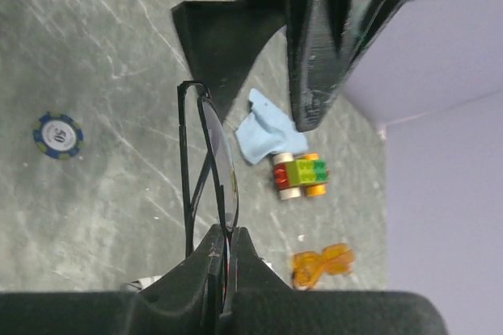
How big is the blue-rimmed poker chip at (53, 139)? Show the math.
Actual span ~ 3.8 cm
Edges: (42, 151), (73, 120)
Span in pixels = sqrt((73 - 42)**2 + (151 - 120)**2) = 44 px
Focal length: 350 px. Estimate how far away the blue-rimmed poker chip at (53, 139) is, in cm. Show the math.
Distance from the camera = focal length * actual span / span in pixels = 350 * 3.8 / 44 = 30.2 cm
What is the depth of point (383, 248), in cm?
68.4
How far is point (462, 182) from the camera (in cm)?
65.0
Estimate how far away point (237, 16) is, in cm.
22.5
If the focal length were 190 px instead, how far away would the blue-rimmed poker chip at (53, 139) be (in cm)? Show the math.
Distance from the camera = focal length * actual span / span in pixels = 190 * 3.8 / 44 = 16.4 cm
